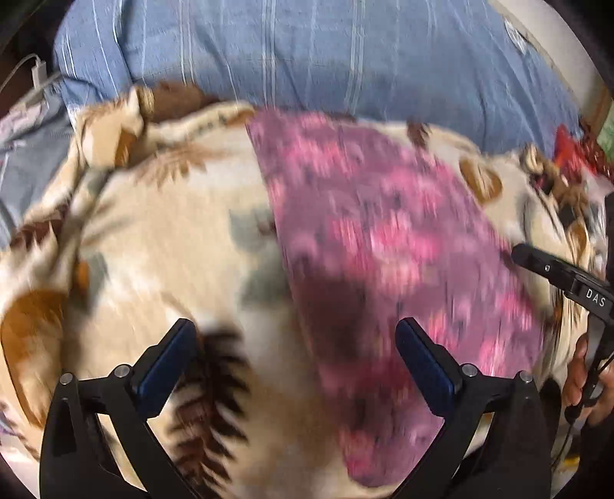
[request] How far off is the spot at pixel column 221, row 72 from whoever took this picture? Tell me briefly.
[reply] The spot at pixel column 221, row 72 is at a depth of 28.2 centimeters.
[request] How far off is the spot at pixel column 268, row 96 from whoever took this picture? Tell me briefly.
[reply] The spot at pixel column 268, row 96 is at a depth of 32.8 centimeters.
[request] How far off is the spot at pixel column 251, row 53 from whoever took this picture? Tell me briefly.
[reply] The spot at pixel column 251, row 53 is at a depth of 26.8 centimeters.
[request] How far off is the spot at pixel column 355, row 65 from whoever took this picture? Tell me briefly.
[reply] The spot at pixel column 355, row 65 is at a depth of 29.8 centimeters.
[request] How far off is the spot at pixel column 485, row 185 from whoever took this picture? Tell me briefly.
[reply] The spot at pixel column 485, row 185 is at a depth of 27.3 centimeters.
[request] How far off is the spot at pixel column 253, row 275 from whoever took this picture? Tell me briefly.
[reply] The spot at pixel column 253, row 275 is at a depth of 16.1 centimeters.
